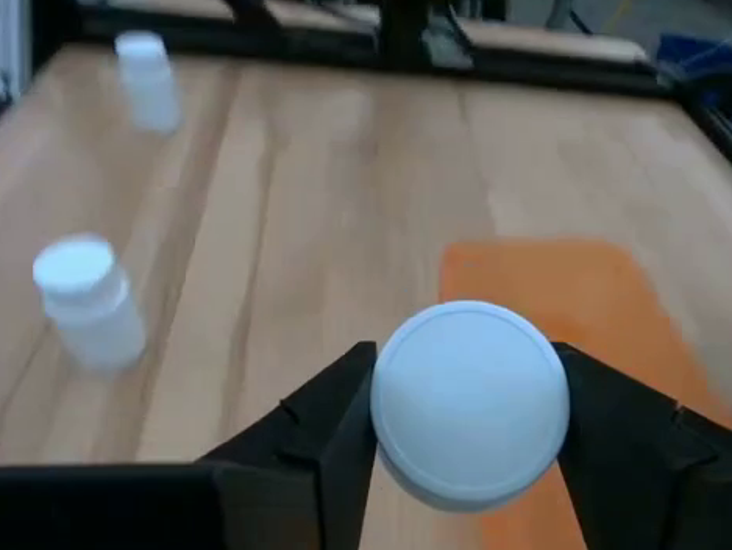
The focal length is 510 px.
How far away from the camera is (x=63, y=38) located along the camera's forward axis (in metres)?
0.538

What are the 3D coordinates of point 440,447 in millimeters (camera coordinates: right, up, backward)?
(12, -28, -81)

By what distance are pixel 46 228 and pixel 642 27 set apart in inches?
141.87

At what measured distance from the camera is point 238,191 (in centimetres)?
41.4

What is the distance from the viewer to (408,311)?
13.61 inches

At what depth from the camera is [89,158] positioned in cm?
42.5

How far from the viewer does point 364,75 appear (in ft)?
1.861

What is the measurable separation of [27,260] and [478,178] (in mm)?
352

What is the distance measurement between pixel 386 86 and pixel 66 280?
40.5cm

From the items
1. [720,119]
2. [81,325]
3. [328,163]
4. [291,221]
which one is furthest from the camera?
[720,119]

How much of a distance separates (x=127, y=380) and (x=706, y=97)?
2.273ft

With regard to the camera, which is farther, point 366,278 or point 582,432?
point 366,278

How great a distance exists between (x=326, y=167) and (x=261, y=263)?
125 millimetres

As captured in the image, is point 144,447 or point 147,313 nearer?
point 144,447

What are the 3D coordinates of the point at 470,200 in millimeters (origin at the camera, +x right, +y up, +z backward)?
(92, 65, -435)

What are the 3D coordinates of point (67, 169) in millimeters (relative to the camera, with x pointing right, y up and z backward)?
(-233, 83, -414)

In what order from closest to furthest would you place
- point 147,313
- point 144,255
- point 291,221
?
point 147,313
point 144,255
point 291,221

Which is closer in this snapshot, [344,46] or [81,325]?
[81,325]

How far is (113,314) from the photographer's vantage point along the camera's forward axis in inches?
10.74

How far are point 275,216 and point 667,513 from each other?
0.364 m

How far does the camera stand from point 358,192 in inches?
16.80

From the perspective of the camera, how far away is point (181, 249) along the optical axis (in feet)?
1.204

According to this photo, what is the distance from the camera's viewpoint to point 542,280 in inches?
13.51
